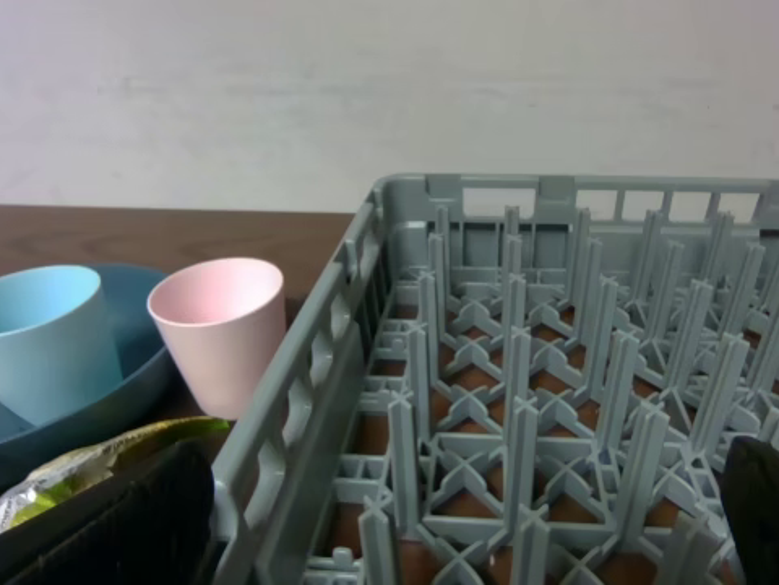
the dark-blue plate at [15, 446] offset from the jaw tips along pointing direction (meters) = 0.130
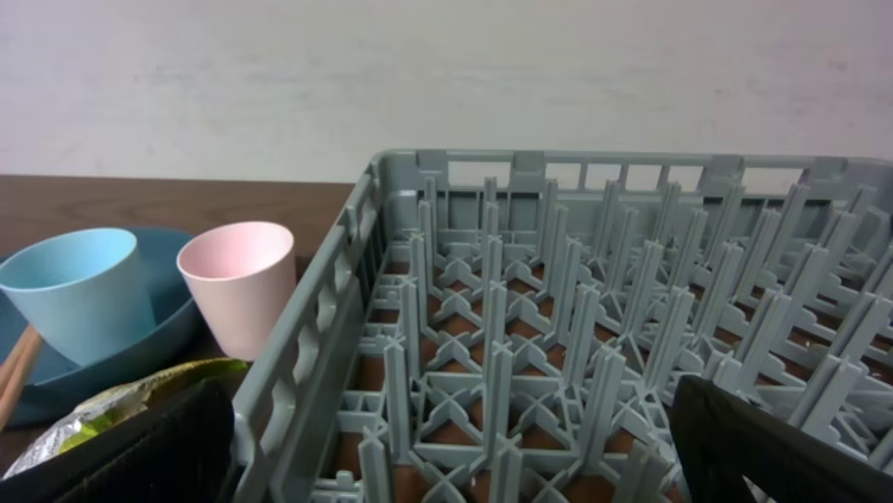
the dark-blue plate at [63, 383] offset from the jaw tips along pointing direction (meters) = 0.130
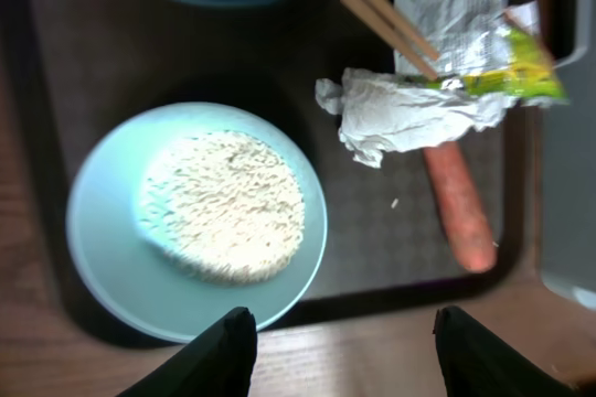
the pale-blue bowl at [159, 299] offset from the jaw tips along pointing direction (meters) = 0.078
